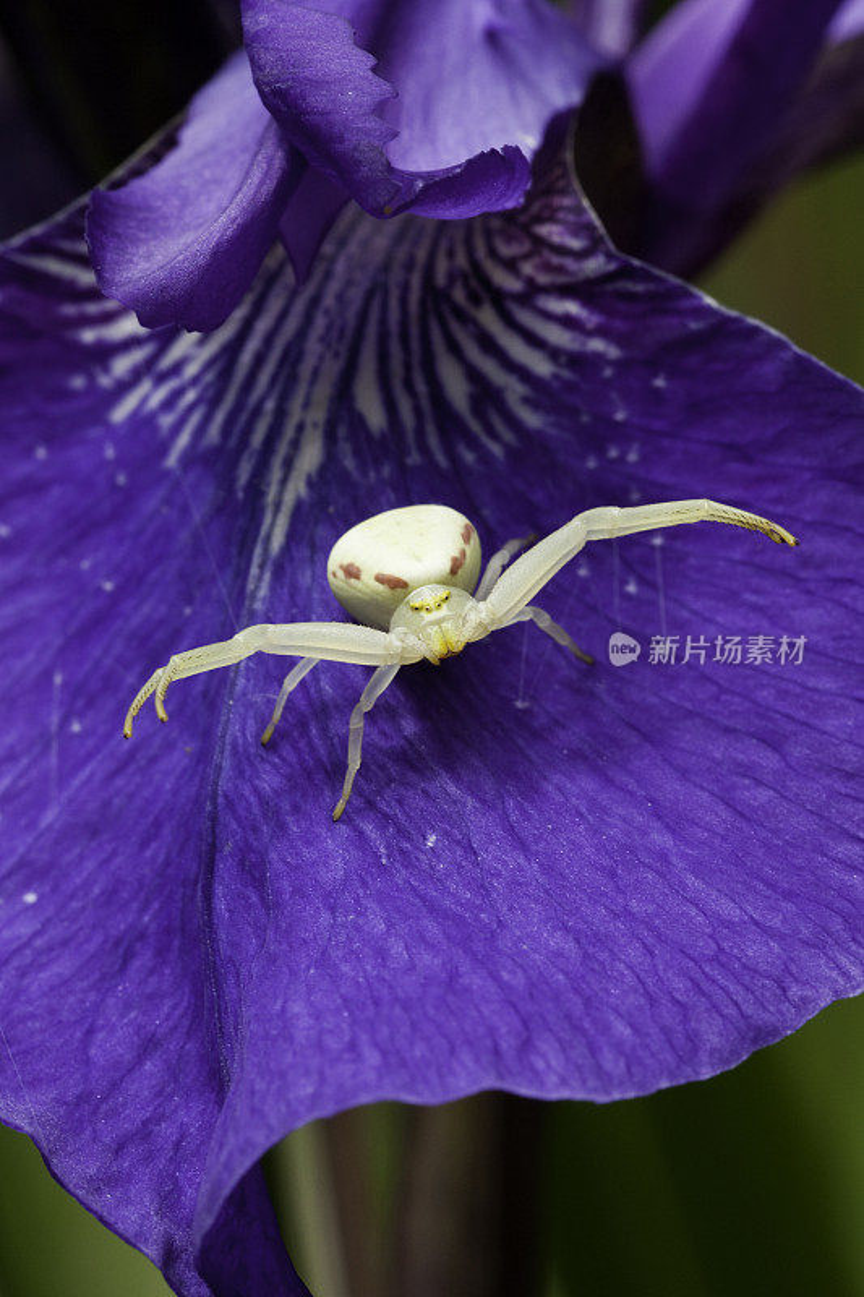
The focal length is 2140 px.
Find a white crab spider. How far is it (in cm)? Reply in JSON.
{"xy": [430, 597], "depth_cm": 8.0}
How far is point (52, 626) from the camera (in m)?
0.087
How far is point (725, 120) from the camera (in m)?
0.101
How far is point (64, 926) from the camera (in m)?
0.080
